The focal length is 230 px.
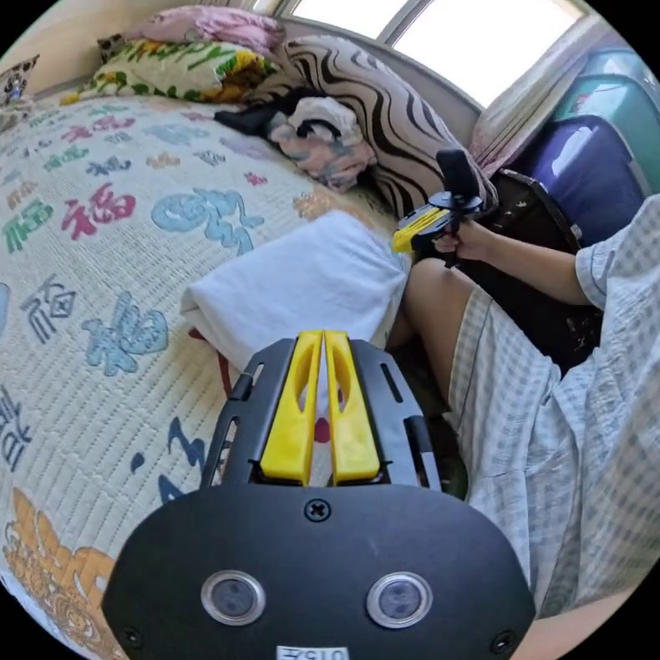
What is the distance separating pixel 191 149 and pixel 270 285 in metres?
0.381

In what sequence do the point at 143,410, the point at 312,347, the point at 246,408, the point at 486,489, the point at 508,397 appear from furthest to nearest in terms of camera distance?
the point at 508,397, the point at 486,489, the point at 143,410, the point at 312,347, the point at 246,408

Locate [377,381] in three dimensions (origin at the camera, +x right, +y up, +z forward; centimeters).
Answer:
(1.8, -2.0, 8.9)

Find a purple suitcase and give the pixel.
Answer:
(581, 168)

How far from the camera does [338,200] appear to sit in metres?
0.460

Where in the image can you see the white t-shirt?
[304, 285]

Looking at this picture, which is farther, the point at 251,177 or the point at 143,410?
the point at 251,177

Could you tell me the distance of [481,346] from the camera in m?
0.314

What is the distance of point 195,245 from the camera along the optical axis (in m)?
0.233

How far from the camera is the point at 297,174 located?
44.7 centimetres

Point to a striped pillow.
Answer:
(371, 101)

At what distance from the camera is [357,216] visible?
457 millimetres

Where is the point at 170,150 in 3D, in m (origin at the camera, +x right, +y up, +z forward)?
(-0.292, 0.329, 0.291)

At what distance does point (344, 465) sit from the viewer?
0.062 meters

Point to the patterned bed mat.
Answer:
[87, 268]

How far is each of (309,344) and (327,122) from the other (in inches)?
22.37

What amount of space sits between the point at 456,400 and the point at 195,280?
385mm

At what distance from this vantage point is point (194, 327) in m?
0.197

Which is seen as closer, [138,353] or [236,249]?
[138,353]

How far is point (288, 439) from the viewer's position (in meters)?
0.069

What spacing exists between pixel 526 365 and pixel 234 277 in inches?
15.58
